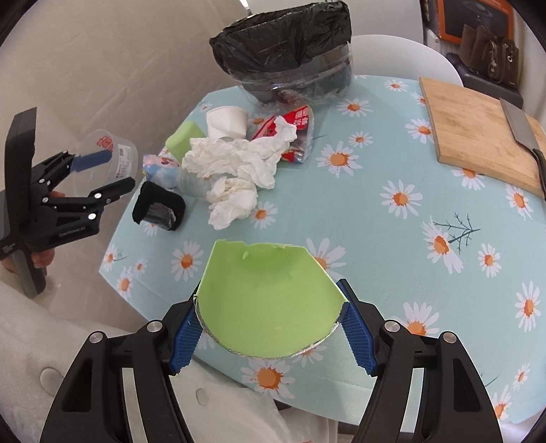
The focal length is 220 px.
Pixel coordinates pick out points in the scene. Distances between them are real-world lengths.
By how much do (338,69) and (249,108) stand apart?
221 millimetres

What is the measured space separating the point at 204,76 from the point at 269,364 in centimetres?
103.7

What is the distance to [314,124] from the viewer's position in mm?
344

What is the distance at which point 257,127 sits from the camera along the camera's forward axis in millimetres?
390

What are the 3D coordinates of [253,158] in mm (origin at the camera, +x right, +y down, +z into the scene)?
(-25, -84, 284)

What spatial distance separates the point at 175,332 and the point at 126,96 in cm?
77.8

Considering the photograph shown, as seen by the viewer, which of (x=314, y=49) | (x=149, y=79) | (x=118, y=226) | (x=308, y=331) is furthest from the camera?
(x=149, y=79)

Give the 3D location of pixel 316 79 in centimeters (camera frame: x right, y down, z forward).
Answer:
(6.9, -22.3, 28.5)

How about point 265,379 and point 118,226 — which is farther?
point 118,226

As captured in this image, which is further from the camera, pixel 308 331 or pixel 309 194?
pixel 309 194

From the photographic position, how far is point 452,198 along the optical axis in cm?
20.6

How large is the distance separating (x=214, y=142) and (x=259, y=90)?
0.151 m

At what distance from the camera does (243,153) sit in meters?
0.277

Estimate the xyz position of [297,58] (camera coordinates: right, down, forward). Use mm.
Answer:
(35, -233, 246)

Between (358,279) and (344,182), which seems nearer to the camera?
(358,279)

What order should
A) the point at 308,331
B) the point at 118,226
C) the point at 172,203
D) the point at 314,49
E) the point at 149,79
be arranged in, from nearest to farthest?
1. the point at 308,331
2. the point at 314,49
3. the point at 172,203
4. the point at 118,226
5. the point at 149,79

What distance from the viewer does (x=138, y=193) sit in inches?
17.36

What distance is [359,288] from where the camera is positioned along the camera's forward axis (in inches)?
8.12

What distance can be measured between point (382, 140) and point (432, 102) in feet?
0.491

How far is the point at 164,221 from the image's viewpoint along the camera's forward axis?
294mm

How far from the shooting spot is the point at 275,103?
1.169 feet

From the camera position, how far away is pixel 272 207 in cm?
28.9

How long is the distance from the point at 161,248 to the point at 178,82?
720 mm
